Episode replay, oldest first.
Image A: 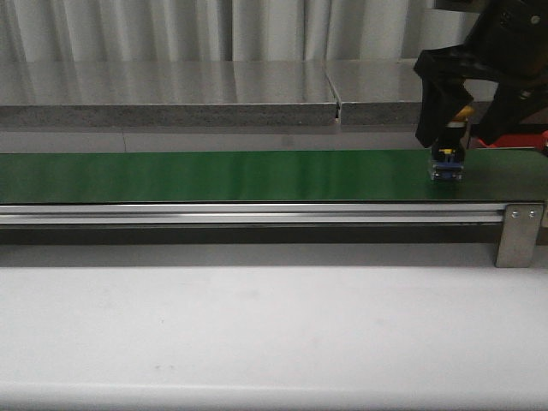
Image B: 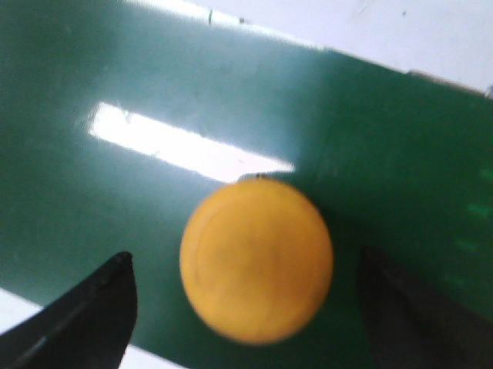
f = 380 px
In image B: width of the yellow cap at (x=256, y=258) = 0.05 metres.
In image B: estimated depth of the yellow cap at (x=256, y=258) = 0.11 metres.
